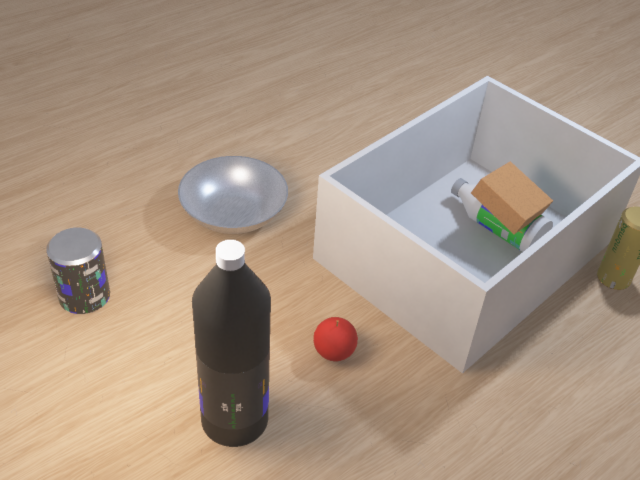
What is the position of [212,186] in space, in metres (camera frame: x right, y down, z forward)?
(-0.180, -0.090, 1.385)

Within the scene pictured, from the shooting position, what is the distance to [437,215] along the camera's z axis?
1.383 m

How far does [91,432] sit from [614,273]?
0.795 m

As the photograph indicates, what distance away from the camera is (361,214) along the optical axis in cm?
115.0

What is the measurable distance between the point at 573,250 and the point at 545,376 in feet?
0.649

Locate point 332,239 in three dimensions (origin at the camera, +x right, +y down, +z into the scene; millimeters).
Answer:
(19, -1, 1233)

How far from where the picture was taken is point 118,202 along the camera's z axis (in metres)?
1.366

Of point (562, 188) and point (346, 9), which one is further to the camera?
point (346, 9)

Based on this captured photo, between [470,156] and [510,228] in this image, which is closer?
[510,228]

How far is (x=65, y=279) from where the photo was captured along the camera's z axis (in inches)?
44.72

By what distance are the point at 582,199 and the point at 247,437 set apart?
0.687 meters

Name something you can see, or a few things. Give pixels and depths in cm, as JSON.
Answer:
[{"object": "can", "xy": [78, 270], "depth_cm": 112.5}, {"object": "bowl", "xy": [233, 194], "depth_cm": 138.9}]

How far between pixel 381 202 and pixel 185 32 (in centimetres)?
68.7

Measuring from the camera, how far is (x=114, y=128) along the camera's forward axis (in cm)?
150.8

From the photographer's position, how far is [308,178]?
1.438 m

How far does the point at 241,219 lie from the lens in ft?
4.421

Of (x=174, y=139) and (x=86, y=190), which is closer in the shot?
(x=86, y=190)

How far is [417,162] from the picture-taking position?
1.356 meters
